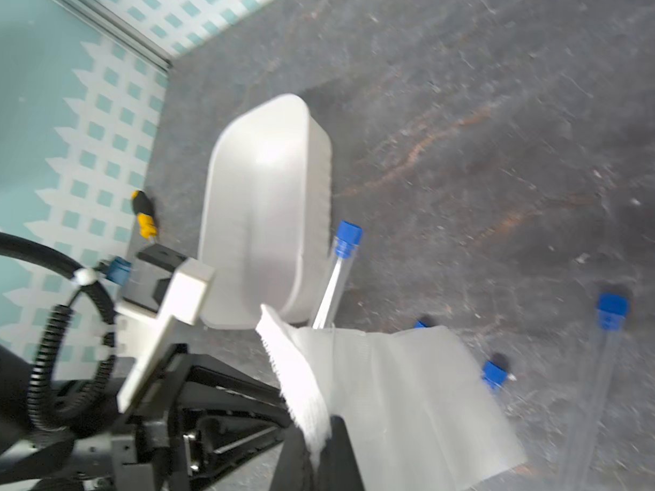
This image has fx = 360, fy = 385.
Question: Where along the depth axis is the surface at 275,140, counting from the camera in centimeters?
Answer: 47.4 cm.

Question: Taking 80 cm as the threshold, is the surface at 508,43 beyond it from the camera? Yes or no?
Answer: No.

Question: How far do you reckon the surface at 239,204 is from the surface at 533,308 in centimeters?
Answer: 35.3 cm.

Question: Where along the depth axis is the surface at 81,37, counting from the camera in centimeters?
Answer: 71.1 cm.

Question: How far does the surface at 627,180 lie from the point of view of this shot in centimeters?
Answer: 26.5 cm.

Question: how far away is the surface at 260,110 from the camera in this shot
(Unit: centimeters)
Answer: 43.4 cm.

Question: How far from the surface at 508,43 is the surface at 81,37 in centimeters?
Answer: 79.9 cm.

